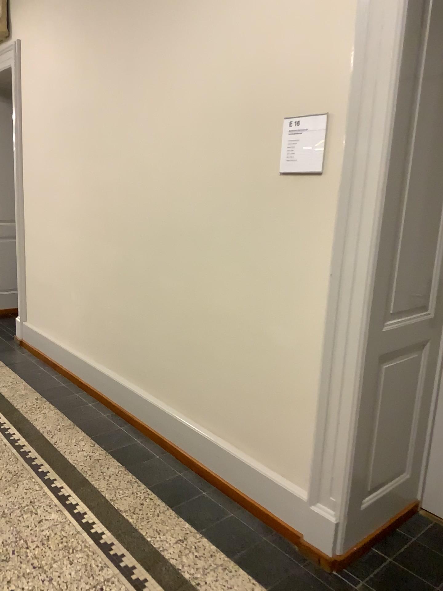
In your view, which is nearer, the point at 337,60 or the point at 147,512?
the point at 337,60

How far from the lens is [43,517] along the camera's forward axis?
2100 millimetres

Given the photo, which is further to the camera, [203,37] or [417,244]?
[203,37]

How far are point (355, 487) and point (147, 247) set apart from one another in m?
1.64

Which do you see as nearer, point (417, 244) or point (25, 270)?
point (417, 244)

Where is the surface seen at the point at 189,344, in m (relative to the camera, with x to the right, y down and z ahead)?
(-0.17, 0.29, 2.58)

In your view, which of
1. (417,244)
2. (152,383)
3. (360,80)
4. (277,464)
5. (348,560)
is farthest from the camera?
(152,383)

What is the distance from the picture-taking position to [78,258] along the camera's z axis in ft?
11.3

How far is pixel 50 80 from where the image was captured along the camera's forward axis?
355 centimetres

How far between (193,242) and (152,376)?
905mm

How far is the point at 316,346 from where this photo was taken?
1.95m

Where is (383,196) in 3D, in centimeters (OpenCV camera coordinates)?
(56, -32, 169)

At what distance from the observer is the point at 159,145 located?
8.57ft

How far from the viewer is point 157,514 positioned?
7.09 feet

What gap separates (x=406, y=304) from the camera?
1.89 metres

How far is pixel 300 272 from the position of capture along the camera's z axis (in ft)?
6.47

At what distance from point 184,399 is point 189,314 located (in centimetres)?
49

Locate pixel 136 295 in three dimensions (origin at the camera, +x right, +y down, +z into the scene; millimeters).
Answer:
(-506, 39, 2932)

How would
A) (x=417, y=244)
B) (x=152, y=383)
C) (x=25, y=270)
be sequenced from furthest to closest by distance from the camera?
1. (x=25, y=270)
2. (x=152, y=383)
3. (x=417, y=244)

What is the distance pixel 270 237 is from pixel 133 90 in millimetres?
1319

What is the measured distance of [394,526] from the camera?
2.16 m

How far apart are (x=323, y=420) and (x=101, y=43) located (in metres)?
2.52

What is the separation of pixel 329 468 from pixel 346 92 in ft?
4.60
